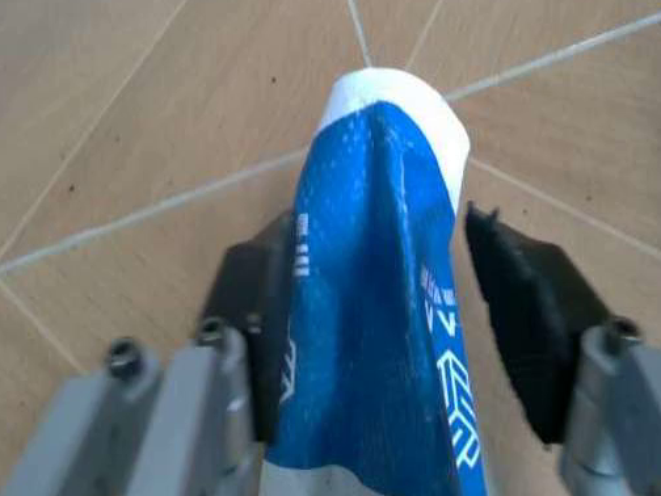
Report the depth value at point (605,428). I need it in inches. 3.3 inches
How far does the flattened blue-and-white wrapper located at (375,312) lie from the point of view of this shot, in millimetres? 122 millimetres
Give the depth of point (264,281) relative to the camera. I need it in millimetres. 103 millimetres
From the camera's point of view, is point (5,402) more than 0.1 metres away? Yes
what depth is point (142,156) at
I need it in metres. 0.223 metres
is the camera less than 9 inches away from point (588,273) Yes
